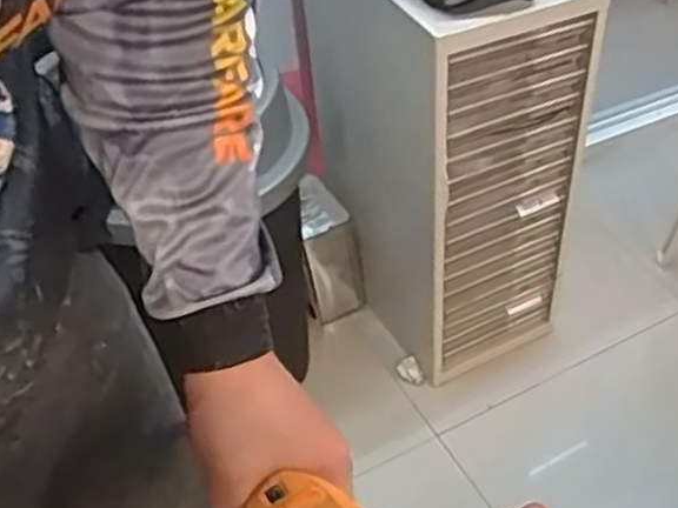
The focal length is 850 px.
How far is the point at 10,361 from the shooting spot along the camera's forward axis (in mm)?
427

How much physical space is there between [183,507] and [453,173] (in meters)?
0.698

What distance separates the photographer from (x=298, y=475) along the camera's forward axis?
491 mm

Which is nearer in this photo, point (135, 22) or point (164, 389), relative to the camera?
point (135, 22)

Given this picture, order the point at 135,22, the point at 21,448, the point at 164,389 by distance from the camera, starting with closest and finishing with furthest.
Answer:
the point at 135,22 < the point at 21,448 < the point at 164,389

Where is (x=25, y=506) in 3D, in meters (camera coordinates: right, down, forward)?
(-0.182, 0.153, 0.538)

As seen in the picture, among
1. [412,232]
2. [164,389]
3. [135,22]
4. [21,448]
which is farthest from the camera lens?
[412,232]

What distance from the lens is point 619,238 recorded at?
1.635 meters

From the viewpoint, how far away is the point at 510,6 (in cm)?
109.3

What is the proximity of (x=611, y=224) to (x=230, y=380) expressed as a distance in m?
1.264

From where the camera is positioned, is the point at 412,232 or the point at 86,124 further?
the point at 412,232

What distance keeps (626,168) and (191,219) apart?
1.422 m

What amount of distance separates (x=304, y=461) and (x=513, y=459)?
109.0cm

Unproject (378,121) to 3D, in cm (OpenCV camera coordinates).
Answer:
(7.0, -19.9, 133.0)

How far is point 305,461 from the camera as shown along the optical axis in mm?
507

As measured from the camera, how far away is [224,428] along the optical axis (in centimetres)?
51.0

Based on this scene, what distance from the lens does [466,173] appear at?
1.259 meters

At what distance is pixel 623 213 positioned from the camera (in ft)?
5.607

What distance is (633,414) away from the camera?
150.5cm

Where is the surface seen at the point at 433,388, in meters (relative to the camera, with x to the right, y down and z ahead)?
(0.182, 0.251, 1.553)

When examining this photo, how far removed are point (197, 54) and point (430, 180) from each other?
0.785 meters

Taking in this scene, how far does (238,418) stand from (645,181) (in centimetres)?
139.5
